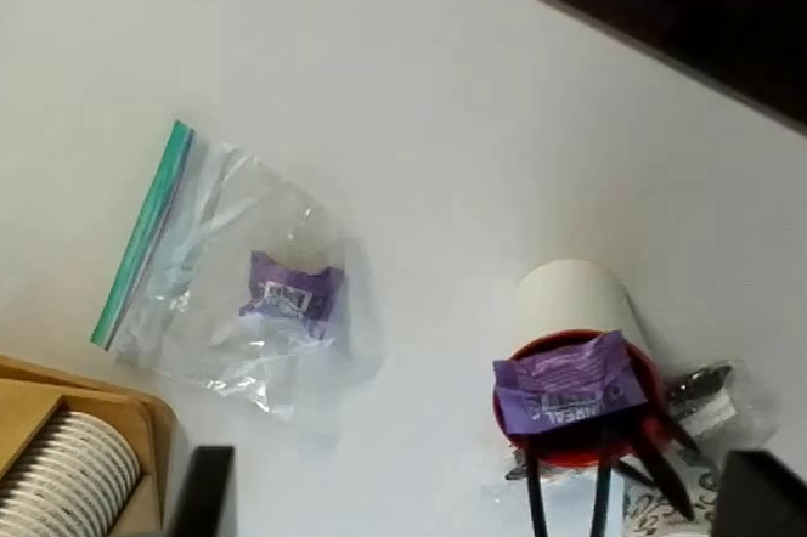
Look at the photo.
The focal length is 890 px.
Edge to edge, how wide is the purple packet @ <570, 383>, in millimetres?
41 millimetres
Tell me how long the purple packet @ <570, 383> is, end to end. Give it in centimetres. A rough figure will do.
7 centimetres
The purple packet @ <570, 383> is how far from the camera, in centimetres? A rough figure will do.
46 centimetres
